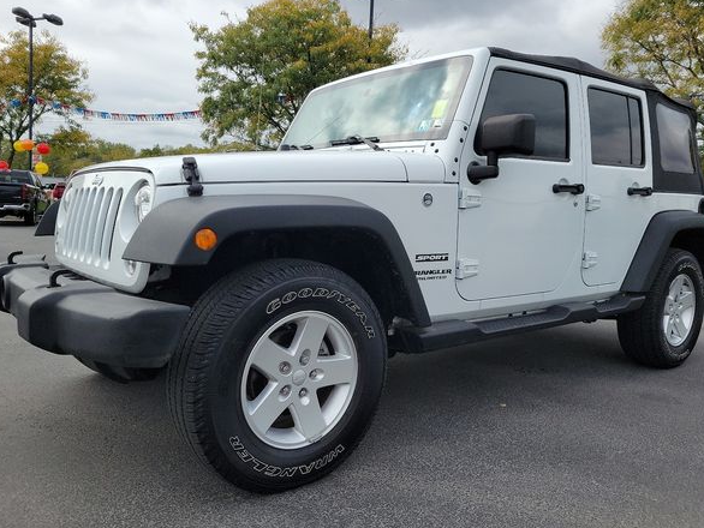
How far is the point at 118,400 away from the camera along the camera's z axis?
3376mm

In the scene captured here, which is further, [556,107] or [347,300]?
[556,107]

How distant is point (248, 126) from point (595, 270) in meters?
15.6

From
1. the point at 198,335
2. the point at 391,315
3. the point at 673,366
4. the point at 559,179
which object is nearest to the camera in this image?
the point at 198,335

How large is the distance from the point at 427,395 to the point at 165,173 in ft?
6.96

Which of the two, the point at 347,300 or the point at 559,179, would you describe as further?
the point at 559,179

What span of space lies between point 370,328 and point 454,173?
89 cm

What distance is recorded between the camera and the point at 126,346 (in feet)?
6.57

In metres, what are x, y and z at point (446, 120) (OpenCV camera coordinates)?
(0.46, -0.70, 2.93)

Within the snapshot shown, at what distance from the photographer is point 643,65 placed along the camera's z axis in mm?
22111

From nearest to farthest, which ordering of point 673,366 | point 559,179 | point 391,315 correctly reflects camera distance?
point 391,315
point 559,179
point 673,366

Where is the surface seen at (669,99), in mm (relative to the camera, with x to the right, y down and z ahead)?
(2335, -1214, 4440)

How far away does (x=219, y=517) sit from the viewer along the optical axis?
2174 millimetres

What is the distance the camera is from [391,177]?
2.63 m

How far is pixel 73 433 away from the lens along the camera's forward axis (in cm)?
292

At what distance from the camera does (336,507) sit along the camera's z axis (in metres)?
2.28

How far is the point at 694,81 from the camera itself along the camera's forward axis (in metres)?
20.5

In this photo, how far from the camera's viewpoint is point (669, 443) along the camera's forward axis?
2972 millimetres

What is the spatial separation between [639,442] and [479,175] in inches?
60.0

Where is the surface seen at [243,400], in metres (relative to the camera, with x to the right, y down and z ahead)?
(-0.40, 0.50, 2.21)

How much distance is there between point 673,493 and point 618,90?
2.55 metres

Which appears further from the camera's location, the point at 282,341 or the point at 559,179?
the point at 559,179

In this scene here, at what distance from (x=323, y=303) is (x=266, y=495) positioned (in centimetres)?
77
